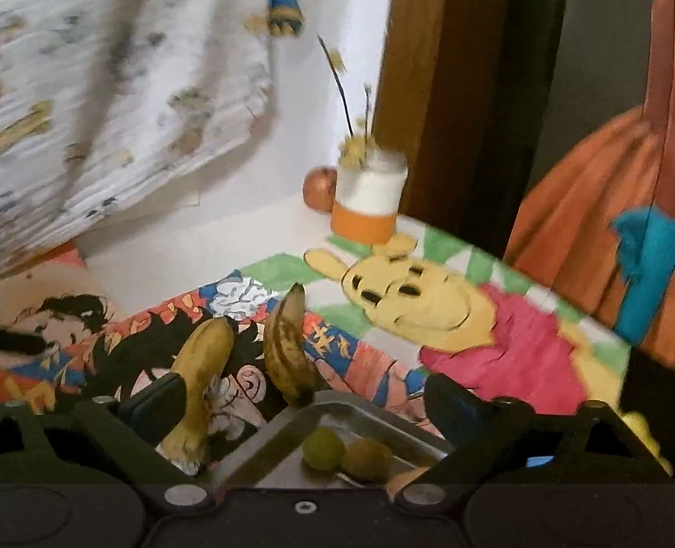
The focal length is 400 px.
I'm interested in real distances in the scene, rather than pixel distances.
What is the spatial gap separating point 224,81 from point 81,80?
0.15 m

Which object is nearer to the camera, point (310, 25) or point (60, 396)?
point (60, 396)

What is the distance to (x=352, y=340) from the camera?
32.6cm

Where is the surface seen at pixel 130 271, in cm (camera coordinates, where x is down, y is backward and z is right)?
(-0.3, -37.2, -20.6)

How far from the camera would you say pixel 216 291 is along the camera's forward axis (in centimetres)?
37.3

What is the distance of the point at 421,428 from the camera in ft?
0.84

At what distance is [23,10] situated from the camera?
0.644ft

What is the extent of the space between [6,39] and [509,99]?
26.61 inches

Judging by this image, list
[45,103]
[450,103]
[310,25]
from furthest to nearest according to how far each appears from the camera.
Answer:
1. [450,103]
2. [310,25]
3. [45,103]

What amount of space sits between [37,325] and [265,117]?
1.174 ft

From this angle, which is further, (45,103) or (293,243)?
(293,243)

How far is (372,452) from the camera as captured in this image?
0.739ft

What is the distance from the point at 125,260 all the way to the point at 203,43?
239mm

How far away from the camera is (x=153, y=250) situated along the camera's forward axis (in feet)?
1.35

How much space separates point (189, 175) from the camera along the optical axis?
43.7 cm

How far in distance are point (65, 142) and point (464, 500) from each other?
1.250 ft

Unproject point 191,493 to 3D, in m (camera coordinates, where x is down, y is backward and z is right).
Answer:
(0.034, -0.053, -0.022)

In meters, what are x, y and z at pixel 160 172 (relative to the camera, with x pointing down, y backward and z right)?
(-0.105, -0.381, -0.179)

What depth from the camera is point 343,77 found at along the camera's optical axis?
536 millimetres

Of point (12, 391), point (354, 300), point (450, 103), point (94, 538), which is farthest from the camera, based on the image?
point (450, 103)

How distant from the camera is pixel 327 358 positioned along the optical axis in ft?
1.03

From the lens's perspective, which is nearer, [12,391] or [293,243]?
[12,391]

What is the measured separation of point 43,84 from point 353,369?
0.35 meters
